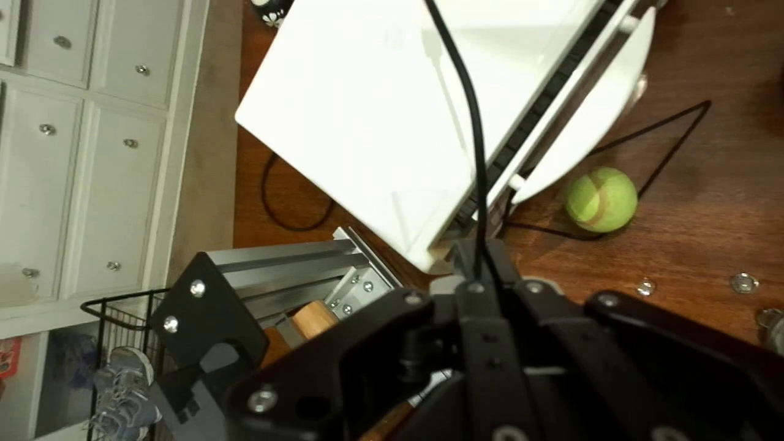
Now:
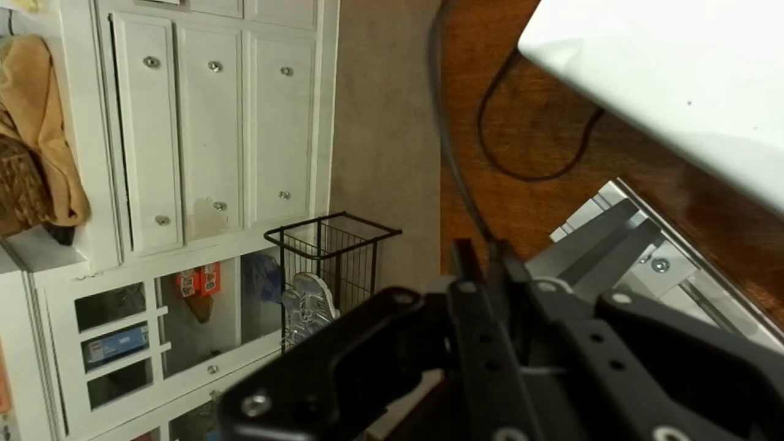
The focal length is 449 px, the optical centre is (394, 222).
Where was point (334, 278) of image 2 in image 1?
[156, 353]
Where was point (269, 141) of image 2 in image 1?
[102, 209]
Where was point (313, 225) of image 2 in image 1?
[144, 299]
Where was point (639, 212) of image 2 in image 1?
[356, 248]
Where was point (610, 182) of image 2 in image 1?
[339, 229]
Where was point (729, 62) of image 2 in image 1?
[330, 137]
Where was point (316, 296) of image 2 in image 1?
[134, 371]
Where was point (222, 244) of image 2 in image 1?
[26, 316]
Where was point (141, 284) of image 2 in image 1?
out of view
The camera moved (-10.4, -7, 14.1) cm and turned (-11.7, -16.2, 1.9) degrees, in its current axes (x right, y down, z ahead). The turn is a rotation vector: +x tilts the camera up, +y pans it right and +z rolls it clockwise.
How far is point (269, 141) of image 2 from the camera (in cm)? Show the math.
In image 1: (102, 209)
Lens distortion: small
With the camera's turn undone = (102, 209) rotated by (11.7, 16.2, -1.9) degrees = (252, 129)
Shift in x = 252 - 269 = -17 px
Pixels from centre = 252 - 394 = -142 px
Depth = (focal length × move right - pixels from centre × move ahead) / shift = (449 × (-10.4) - (-142) × 14.1) / (-17) = (-4669.6 - (-2002.2)) / (-17) = -2667.4 / (-17) = 156.9 cm
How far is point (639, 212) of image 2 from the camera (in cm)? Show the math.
In image 1: (356, 248)
Lens distortion: small
With the camera's turn undone = (356, 248) rotated by (11.7, 16.2, -1.9) degrees = (484, 154)
Shift in x = 484 - 639 = -155 px
Pixels from centre = 484 - 394 = 90 px
Depth = (focal length × move right - pixels from centre × move ahead) / shift = (449 × (-10.4) - 90 × 14.1) / (-155) = (-4669.6 - 1269) / (-155) = -5938.6 / (-155) = 38.3 cm
